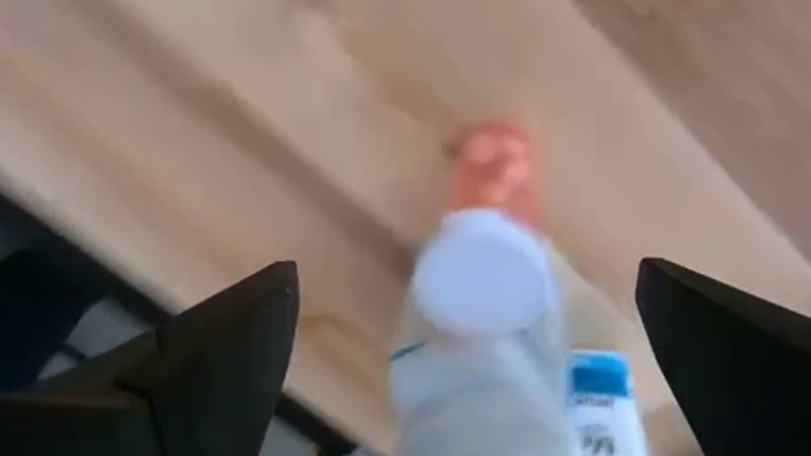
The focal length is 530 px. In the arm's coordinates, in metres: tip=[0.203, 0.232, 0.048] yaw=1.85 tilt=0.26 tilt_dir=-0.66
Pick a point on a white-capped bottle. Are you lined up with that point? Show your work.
White-capped bottle: pixel (480, 288)
Spot straight below the gripper: (476, 279)
Offset right in the image ≈ 0.001 m
Offset up in the image ≈ 0.003 m
Image right, in the arm's axes = (cos(yaw), sin(yaw)) = (cos(1.85), sin(1.85)) = (-0.276, 0.961)
Image up, in the arm's axes = (-sin(yaw), cos(yaw)) = (-0.961, -0.276)
Move = offset right × image right + offset up × image up = 0.001 × (-0.276, 0.961) + 0.003 × (-0.961, -0.276) = (-0.003, 0.000) m
Target = tip + move = (0.203, 0.232) + (-0.003, 0.000) = (0.200, 0.232) m
Length of the move = √((-0.003)² + 0.000²) = 0.003 m
Lined up (within 0.02 m)? 0.003 < 0.02, so yes
